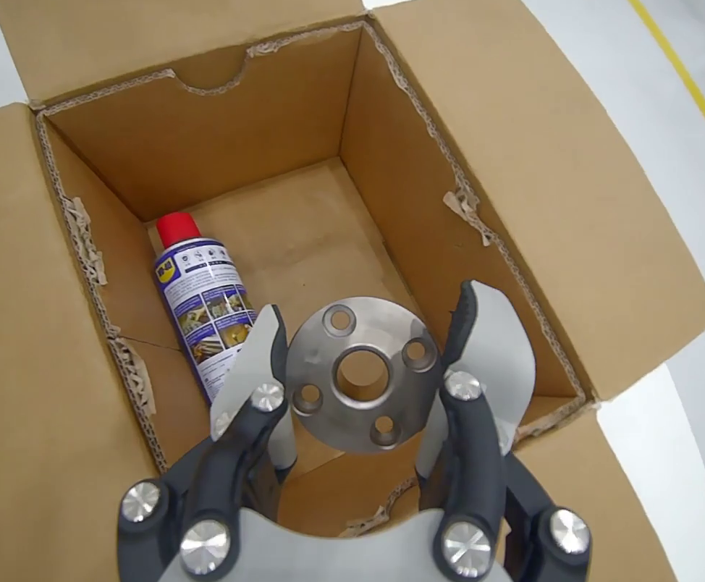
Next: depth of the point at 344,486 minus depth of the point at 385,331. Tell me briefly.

About 13.0 centimetres.

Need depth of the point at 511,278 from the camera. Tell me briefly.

It's about 22.2 centimetres away.

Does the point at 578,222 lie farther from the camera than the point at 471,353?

Yes.

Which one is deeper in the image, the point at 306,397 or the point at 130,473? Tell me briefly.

It would be the point at 130,473.

